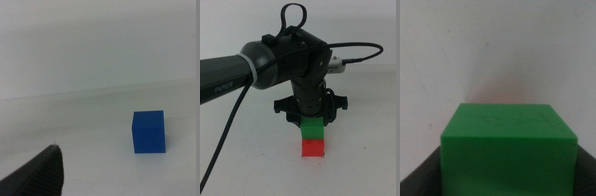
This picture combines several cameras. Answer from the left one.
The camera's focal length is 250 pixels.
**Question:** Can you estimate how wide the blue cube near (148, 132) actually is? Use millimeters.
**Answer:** About 48 mm across.

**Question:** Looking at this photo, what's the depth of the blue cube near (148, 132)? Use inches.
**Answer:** Approximately 14.6 in.

